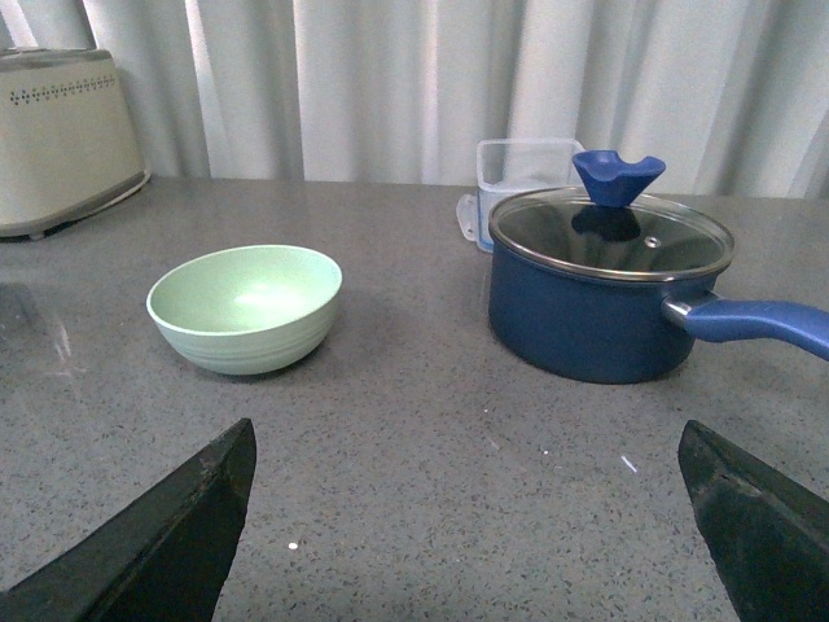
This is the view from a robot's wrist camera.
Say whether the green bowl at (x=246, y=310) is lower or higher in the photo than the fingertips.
In the photo, the green bowl at (x=246, y=310) appears higher than the fingertips.

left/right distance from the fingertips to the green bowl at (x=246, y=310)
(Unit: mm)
The side-to-side move that centers the gripper on the green bowl at (x=246, y=310) is 149 mm to the left.

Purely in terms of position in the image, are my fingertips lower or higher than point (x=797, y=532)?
The fingertips are higher in the image.

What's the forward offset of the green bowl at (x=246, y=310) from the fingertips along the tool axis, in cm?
The fingertips would come level with the green bowl at (x=246, y=310) after a forward move of 29.8 cm.

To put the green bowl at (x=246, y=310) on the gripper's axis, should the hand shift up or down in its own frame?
In the gripper's frame, the vertical direction toward the green bowl at (x=246, y=310) is down.

